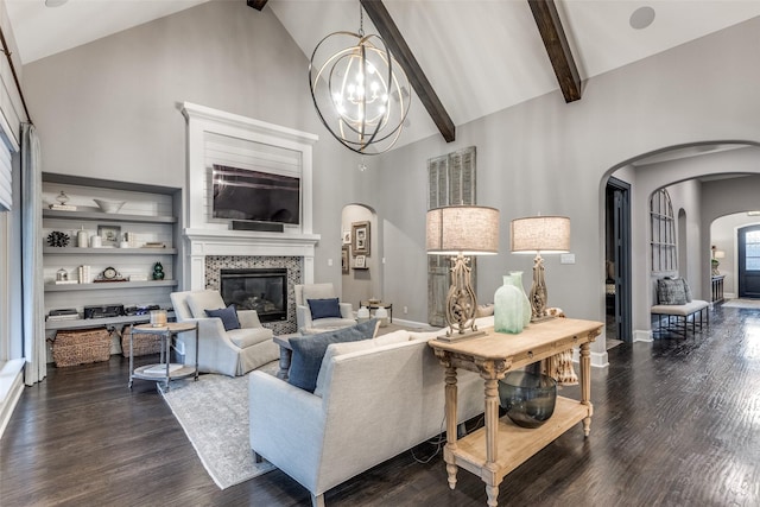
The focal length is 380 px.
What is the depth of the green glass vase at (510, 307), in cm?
248.8
